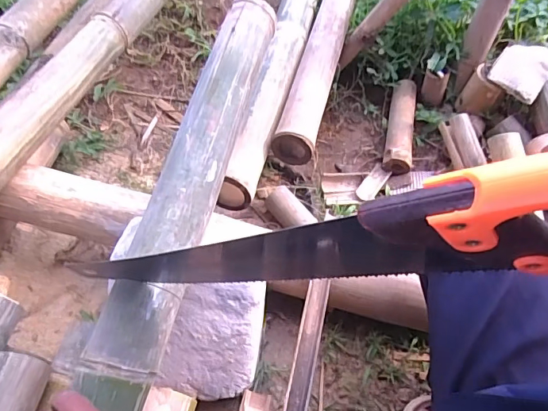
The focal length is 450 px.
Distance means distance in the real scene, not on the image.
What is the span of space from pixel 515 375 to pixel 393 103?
66.4 cm

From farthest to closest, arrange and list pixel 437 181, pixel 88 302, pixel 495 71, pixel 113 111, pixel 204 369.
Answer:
pixel 113 111, pixel 495 71, pixel 88 302, pixel 204 369, pixel 437 181

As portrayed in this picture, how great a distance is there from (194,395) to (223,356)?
69 mm

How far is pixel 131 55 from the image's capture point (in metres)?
1.029

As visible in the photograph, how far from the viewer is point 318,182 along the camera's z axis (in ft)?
2.816

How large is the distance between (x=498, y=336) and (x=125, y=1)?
0.787m

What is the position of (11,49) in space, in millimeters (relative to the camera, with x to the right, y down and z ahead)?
(-404, -240, 689)

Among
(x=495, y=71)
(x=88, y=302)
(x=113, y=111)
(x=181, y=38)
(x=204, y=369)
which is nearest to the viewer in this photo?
(x=204, y=369)

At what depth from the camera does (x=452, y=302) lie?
0.453 meters

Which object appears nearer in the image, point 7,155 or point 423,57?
point 7,155

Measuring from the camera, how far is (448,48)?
0.901m

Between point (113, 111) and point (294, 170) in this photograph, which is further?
point (113, 111)

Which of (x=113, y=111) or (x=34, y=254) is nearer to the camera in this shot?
(x=34, y=254)

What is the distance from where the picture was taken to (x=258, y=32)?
65.5 cm

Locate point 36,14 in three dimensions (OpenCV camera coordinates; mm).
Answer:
(-385, -309, 724)

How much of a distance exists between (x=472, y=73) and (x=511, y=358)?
67.6cm

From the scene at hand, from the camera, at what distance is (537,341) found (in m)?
0.425

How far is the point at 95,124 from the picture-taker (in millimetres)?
945

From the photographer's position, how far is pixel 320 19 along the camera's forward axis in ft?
2.990

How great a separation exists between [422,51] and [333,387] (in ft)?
2.366

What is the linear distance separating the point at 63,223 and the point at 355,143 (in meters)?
0.581

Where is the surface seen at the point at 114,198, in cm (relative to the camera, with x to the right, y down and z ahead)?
(-23.2, -1.0, 65.2)

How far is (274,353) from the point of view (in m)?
0.688
